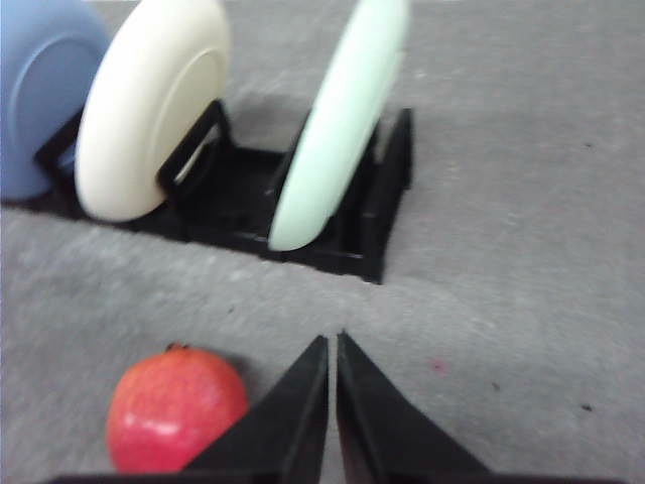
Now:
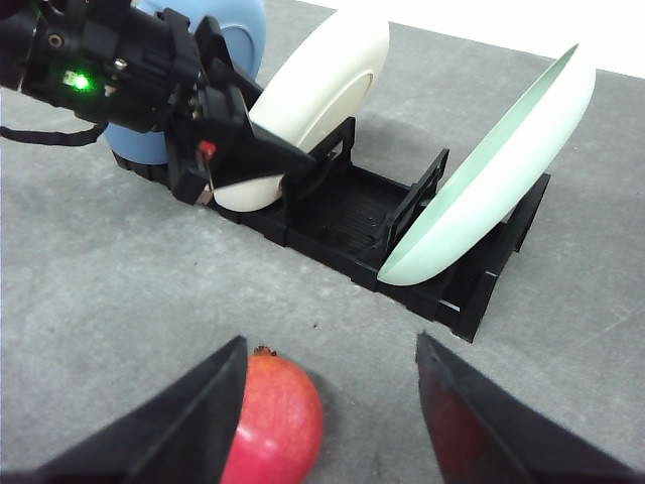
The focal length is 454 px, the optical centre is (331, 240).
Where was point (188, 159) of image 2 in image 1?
moved
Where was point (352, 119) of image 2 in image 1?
[216, 102]
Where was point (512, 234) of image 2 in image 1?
[387, 173]
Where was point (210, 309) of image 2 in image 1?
[122, 323]
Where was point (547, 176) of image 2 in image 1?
[408, 110]
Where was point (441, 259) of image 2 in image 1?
[313, 212]
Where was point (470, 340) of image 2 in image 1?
[379, 282]
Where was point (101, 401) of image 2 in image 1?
[30, 442]
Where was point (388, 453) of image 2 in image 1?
hidden
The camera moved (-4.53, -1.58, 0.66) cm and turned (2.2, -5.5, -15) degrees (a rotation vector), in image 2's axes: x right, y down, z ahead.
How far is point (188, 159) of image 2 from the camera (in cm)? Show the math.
Same point in image 1: it moved, so can't triangulate
Depth by eye ≈ 27.6 cm
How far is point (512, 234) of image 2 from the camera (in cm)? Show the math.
Same point in image 1: (387, 173)
Lens distortion: small
Without the rotation = (387, 173) rotated by (-2.2, 5.5, 15) degrees = (445, 212)
Shift in x = 445 - 512 = -67 px
Pixels from centre = 445 - 331 = 114 px
Depth = (focal length * move right - pixels from centre * move ahead) / shift = (454 * (-4.53) - 114 * 0.66) / (-67) = (-2056.62 - 75.24) / (-67) = -2131.86 / (-67) = 31.8 cm
